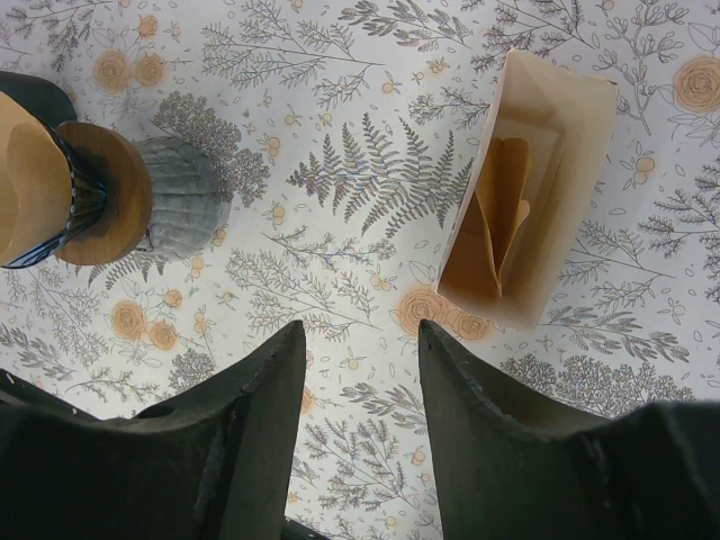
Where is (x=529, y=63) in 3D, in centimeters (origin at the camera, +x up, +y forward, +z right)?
(11.1, 23.0, 8.7)

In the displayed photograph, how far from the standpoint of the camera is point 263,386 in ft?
0.30

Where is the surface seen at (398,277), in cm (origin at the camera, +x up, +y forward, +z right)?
(-0.2, 37.5, 2.9)

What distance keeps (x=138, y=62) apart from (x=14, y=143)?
227 mm

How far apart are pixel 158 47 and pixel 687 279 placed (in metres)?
0.49

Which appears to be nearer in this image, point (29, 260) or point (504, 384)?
point (504, 384)

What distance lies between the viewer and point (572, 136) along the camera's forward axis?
307 millimetres

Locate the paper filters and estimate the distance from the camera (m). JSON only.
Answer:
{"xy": [501, 215], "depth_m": 0.288}

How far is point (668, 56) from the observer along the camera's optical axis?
31.8 centimetres

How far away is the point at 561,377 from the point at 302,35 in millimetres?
358

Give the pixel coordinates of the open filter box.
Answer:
[529,191]

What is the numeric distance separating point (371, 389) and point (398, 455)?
6.3cm

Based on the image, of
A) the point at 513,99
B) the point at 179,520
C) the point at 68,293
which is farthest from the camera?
the point at 68,293

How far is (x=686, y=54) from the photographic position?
12.44 inches

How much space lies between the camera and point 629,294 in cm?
33.9

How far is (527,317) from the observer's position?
24.4 cm

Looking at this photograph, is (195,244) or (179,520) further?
(195,244)

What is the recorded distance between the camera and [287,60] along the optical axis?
1.237 ft

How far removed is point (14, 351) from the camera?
1.536ft
